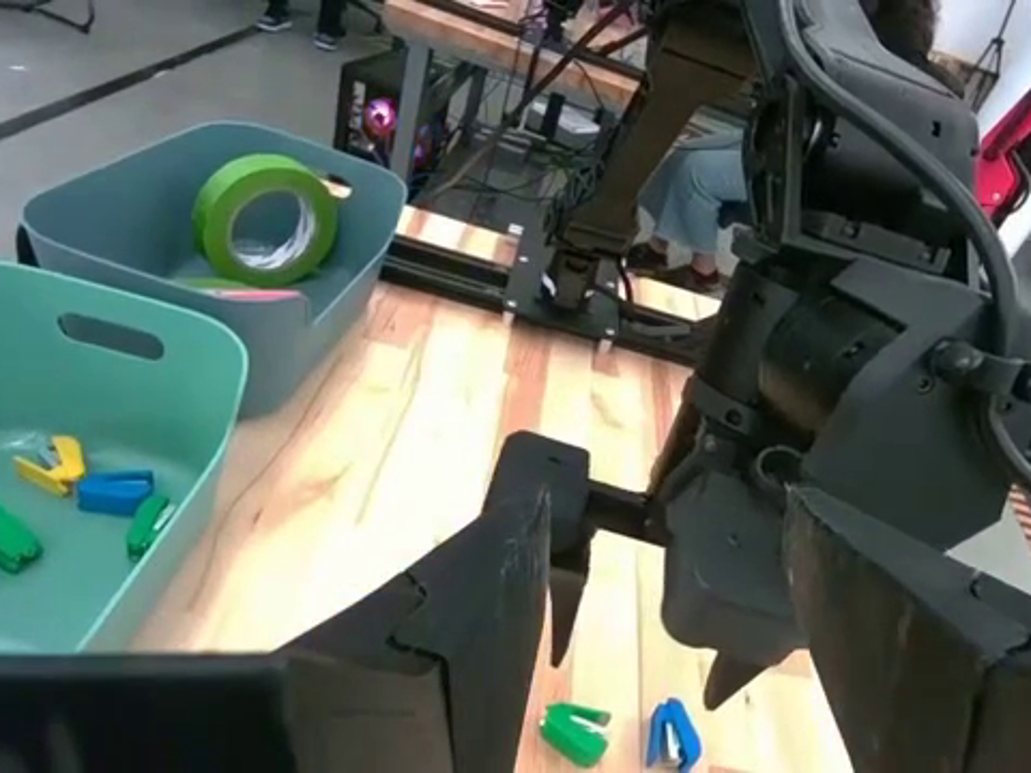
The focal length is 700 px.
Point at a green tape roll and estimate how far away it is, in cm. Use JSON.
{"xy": [256, 174], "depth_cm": 57.1}
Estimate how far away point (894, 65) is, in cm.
24.5
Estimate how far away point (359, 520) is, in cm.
47.7
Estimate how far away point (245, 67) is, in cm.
318.0
